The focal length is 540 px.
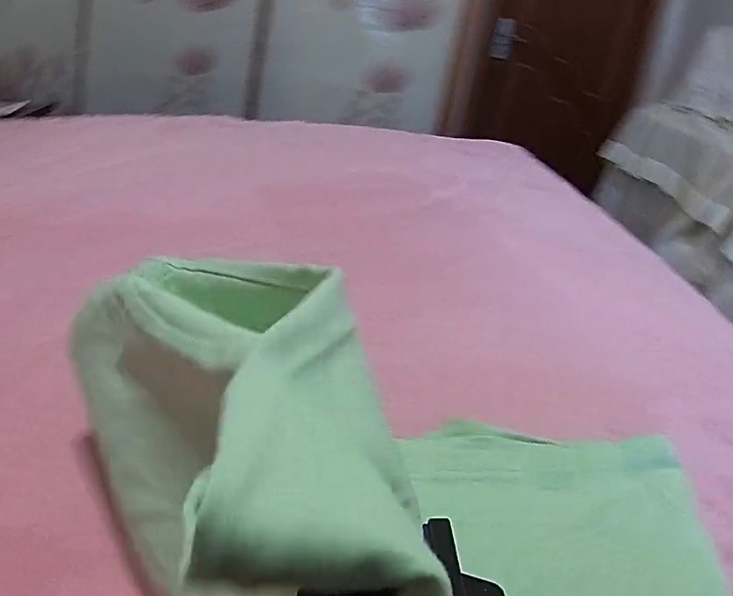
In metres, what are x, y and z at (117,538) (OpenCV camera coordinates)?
(-0.130, 0.116, 0.235)

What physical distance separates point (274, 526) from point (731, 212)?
1.365 m

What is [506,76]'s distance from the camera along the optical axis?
2.441 m

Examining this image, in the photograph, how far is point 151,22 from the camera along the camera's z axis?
1.690 meters

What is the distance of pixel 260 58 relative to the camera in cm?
179.9

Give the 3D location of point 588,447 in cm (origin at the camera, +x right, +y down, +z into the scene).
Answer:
(15.4, 9.9, 34.0)

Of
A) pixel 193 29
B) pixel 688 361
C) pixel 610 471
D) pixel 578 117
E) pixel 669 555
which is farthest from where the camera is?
pixel 578 117

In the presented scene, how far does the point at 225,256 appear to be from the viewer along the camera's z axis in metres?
0.552

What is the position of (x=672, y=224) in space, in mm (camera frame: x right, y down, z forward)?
(821, -233, 1297)

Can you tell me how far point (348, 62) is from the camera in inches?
71.92

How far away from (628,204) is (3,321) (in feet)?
5.436

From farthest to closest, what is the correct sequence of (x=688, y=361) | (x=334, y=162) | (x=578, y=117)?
1. (x=578, y=117)
2. (x=334, y=162)
3. (x=688, y=361)

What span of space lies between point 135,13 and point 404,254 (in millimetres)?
1728

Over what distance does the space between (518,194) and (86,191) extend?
72.0cm

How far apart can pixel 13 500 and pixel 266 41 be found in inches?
73.00

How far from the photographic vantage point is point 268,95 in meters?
1.866

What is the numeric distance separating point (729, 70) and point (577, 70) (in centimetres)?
118.3

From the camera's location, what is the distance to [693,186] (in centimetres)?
124.9

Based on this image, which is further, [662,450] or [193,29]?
[193,29]

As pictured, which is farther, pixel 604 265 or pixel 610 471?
pixel 604 265

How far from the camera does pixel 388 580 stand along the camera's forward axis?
0.231 feet

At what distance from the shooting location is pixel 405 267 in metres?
0.571

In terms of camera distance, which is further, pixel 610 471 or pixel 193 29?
pixel 193 29
